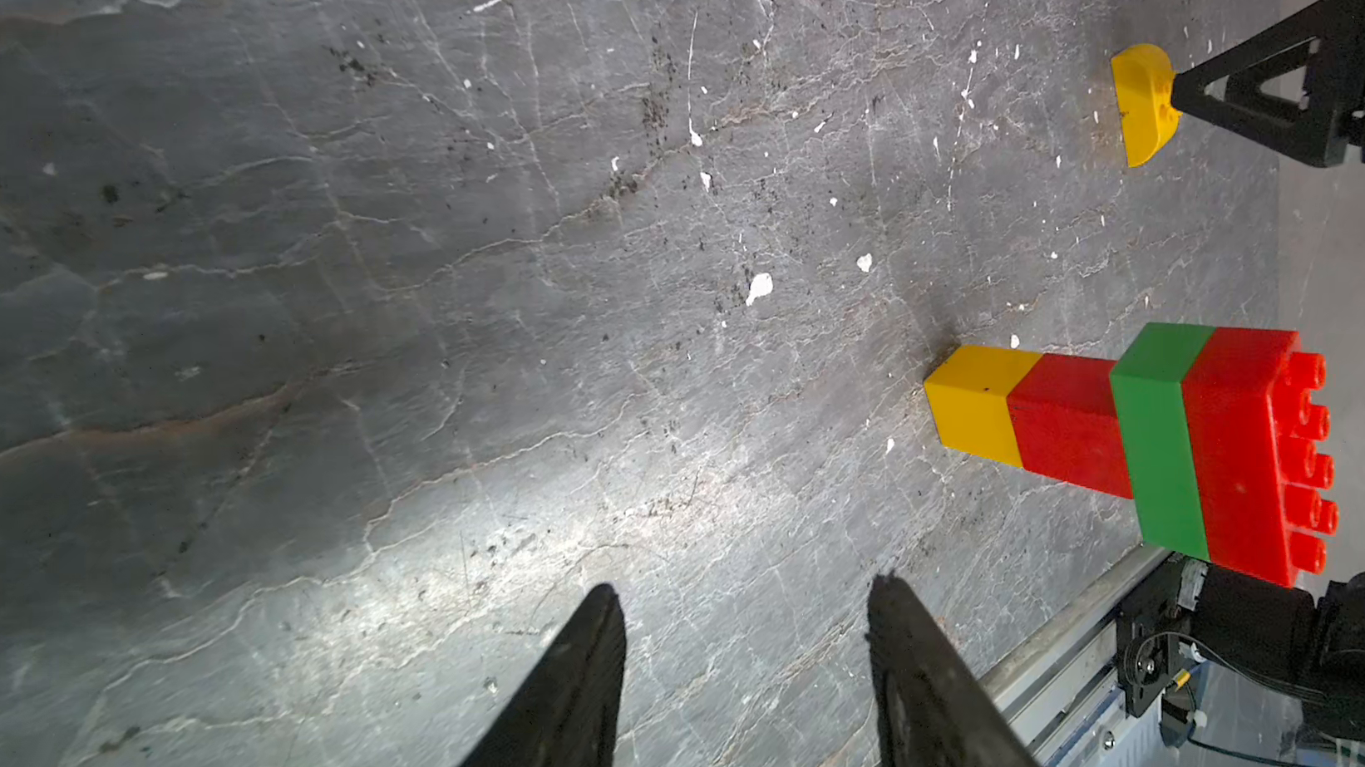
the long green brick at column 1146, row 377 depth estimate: 17 centimeters
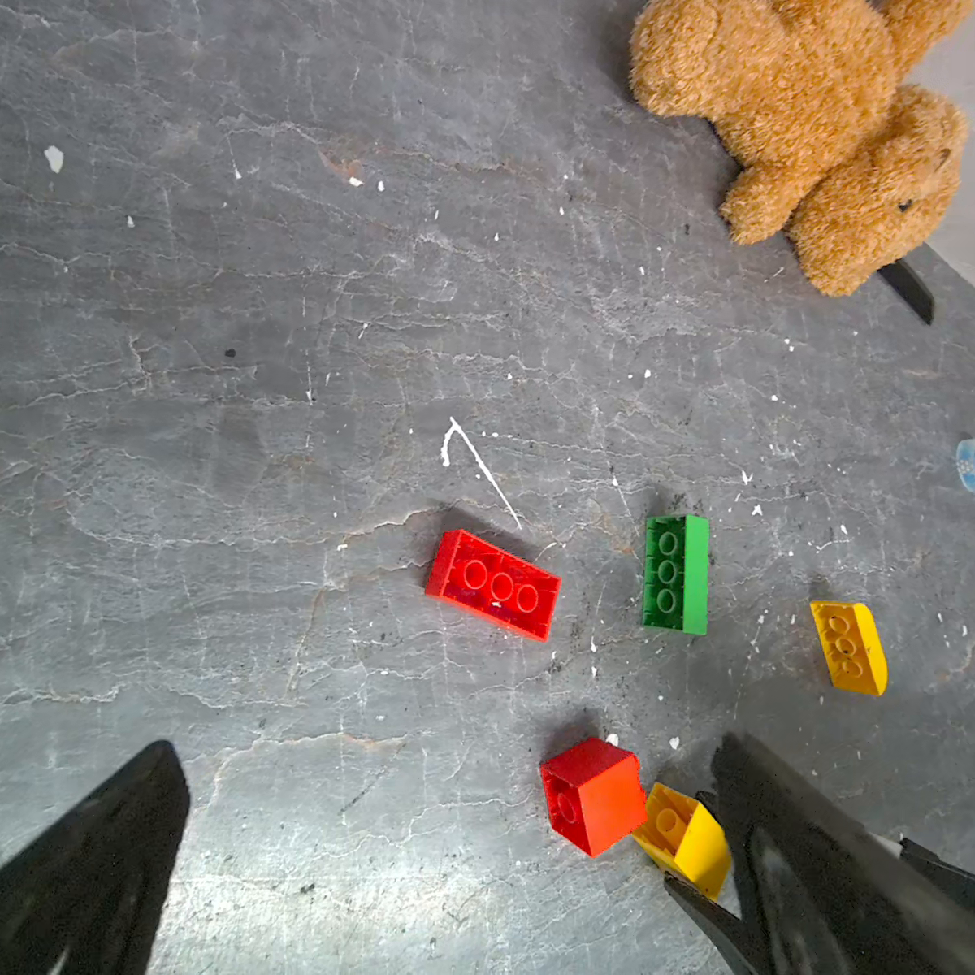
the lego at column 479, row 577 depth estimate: 26 centimeters
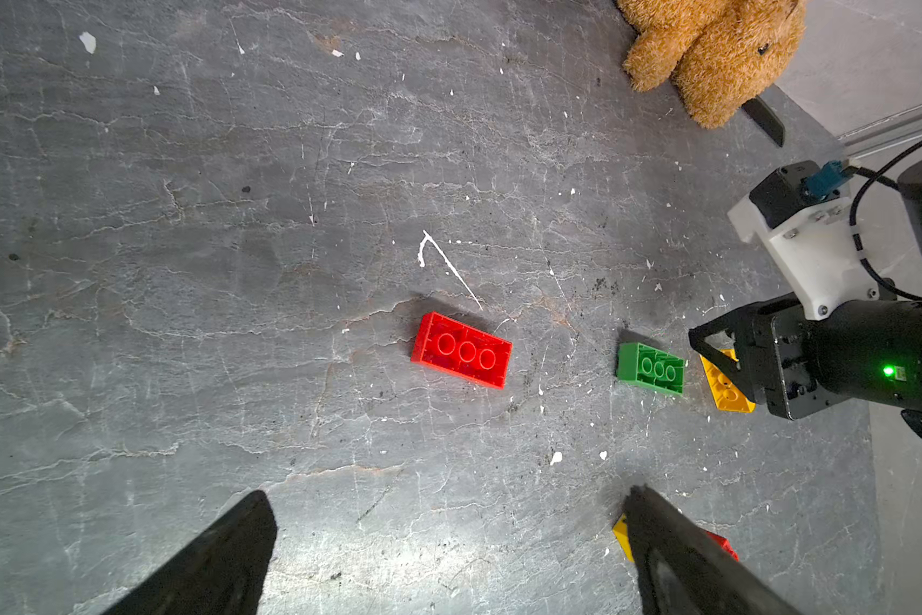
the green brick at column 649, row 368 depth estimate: 31 centimeters
